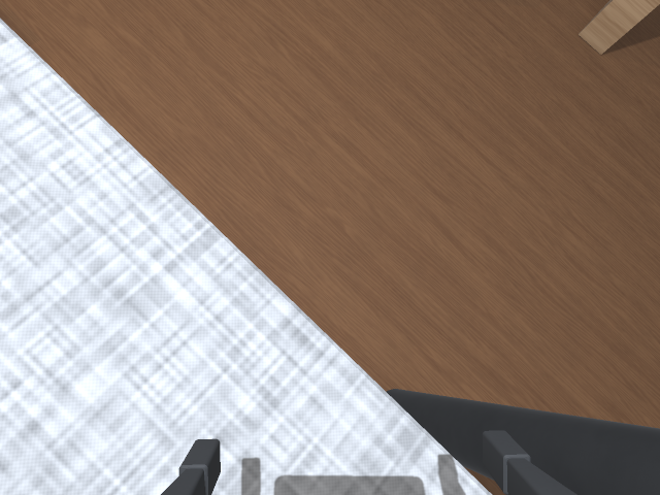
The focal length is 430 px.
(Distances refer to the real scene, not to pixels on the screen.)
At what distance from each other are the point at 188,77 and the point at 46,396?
975 millimetres

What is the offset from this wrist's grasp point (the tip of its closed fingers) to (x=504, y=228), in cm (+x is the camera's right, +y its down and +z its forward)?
(43.4, -10.9, 94.5)

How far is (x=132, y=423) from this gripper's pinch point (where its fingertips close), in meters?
0.109

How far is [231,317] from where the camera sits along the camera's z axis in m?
0.203

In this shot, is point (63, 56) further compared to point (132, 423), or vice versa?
point (63, 56)

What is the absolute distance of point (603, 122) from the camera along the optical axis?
4.038 ft

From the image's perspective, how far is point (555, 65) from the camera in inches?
49.30

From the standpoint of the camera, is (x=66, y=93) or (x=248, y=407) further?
(x=66, y=93)

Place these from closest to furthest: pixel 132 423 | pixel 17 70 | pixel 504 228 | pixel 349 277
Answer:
pixel 132 423, pixel 17 70, pixel 349 277, pixel 504 228

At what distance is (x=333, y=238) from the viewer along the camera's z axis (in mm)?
973

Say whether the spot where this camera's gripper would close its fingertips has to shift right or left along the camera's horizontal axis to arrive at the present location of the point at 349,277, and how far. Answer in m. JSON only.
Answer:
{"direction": "right", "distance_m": 0.036}

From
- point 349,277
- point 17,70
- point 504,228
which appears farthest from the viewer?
point 504,228

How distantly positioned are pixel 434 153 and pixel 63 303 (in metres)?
1.014

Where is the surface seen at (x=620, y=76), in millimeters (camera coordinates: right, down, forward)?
(883, -519, 1293)

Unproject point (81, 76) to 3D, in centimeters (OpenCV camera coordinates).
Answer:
(-55.8, -38.4, 95.7)

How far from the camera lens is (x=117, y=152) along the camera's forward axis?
213mm

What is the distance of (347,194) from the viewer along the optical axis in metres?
1.009

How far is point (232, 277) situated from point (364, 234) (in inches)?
31.31

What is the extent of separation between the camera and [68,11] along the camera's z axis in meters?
0.992

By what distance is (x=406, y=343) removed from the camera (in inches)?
37.09

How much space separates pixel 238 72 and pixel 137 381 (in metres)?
0.989

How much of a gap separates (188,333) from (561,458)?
1.172 ft

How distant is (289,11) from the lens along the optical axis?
1.115 metres

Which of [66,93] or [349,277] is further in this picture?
[349,277]

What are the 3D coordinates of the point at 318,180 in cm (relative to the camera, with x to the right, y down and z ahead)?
(-2.8, -15.7, 100.4)

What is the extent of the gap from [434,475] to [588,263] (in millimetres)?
1084
